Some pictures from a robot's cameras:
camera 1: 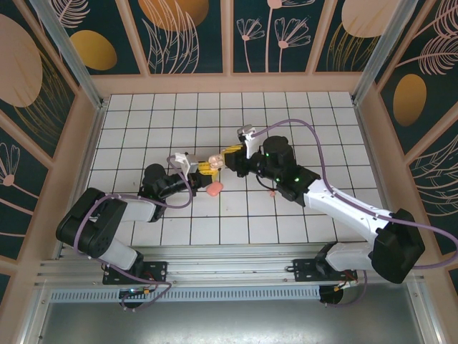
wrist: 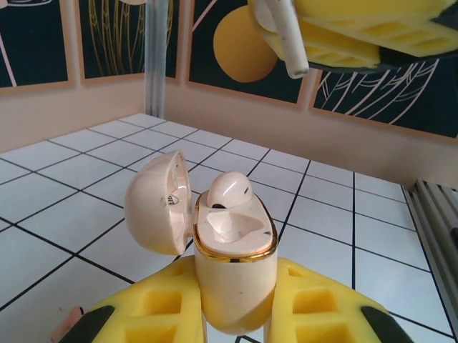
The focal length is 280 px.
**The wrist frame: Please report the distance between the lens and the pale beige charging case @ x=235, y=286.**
That's 0.066 m.

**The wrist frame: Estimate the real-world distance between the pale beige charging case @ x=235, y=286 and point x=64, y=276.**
approx 0.292 m

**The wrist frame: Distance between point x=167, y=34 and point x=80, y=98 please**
About 0.310 m, straight-line.

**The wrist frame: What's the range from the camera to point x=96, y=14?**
Roughly 0.600 m from the viewpoint.

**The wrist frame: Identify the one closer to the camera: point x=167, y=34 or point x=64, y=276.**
Point x=64, y=276 is closer.

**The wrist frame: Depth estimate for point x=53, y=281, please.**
Approximately 0.283 m.

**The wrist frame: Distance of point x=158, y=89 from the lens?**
Estimated at 0.825 m.

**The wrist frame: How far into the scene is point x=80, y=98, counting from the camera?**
Somewhere near 0.620 m.

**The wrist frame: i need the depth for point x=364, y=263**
Roughly 0.370 m from the viewpoint.

